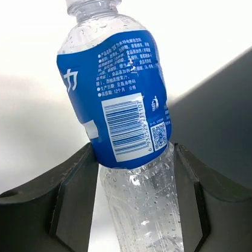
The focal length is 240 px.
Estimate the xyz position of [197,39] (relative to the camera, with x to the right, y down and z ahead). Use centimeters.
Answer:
(13.4, -16.3, 42.9)

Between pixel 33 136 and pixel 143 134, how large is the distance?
0.737 ft

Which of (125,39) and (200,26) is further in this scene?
(200,26)

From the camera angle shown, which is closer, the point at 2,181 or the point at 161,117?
the point at 161,117

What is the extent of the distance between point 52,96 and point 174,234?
0.247 metres

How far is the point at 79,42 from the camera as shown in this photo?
126 millimetres

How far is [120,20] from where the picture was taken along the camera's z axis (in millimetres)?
125

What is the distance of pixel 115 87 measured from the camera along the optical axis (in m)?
0.120

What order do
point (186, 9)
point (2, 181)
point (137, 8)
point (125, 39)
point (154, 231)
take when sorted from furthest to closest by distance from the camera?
point (186, 9) > point (137, 8) > point (2, 181) > point (154, 231) > point (125, 39)

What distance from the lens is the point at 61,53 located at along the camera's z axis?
0.428 ft

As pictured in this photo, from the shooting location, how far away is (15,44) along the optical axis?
32.4 cm

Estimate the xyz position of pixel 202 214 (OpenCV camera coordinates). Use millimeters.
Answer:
(22, 25, 67)

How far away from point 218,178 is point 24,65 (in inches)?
12.06

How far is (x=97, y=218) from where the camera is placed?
31.5 cm

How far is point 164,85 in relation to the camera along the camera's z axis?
133 mm

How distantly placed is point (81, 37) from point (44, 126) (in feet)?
0.692

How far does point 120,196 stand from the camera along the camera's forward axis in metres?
0.142
